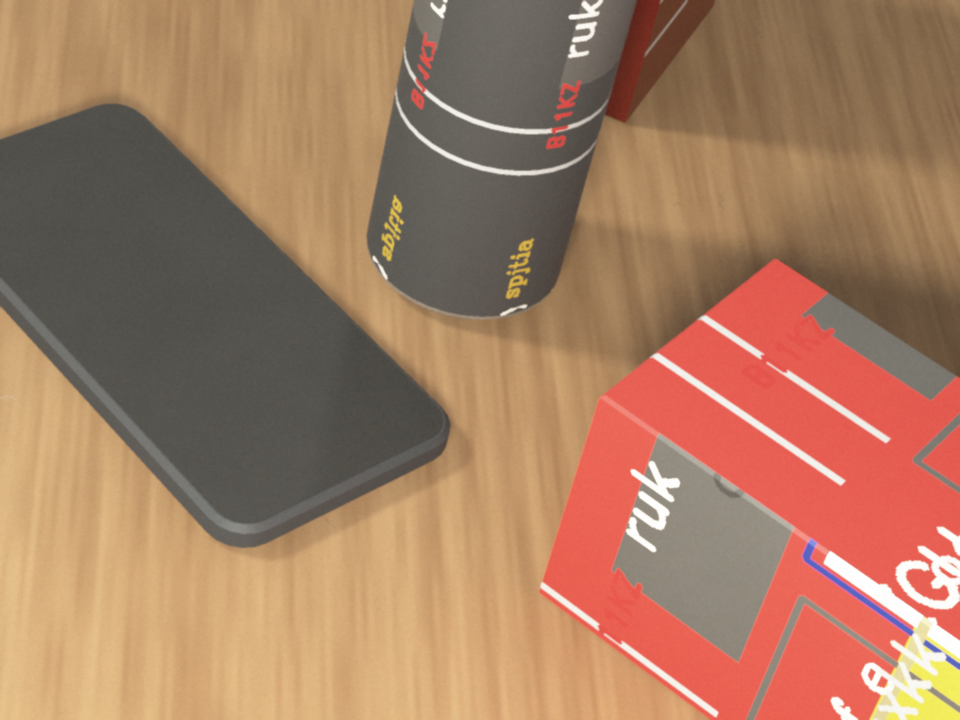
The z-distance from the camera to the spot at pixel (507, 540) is 22.8 in.
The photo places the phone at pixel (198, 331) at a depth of 23.6 in.
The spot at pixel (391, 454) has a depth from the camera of 22.9 in.
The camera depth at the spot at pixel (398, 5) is 28.7 in.
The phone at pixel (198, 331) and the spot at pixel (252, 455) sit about 1.7 in from each other.
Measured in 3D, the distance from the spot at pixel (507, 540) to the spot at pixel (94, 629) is 4.1 in.
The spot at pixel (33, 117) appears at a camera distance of 26.0 in.
